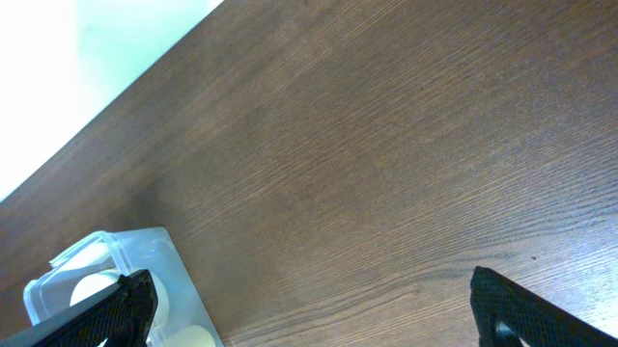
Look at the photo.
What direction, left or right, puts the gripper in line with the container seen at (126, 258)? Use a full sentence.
Relative to the end effector, the container seen at (126, 258) falls on the left.
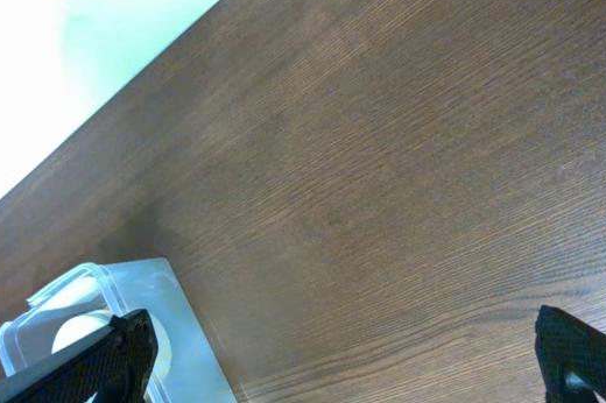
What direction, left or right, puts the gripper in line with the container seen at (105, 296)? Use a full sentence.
Relative to the end effector, the container seen at (105, 296) falls on the left.
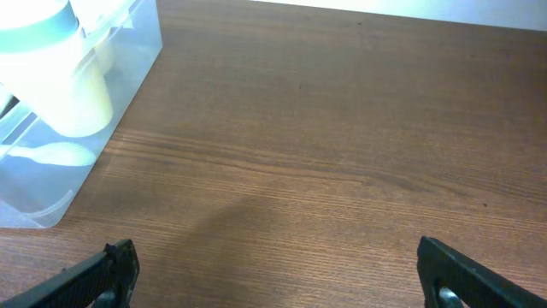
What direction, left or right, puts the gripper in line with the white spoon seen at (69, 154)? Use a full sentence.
Relative to the end effector, the white spoon seen at (69, 154) falls on the left.
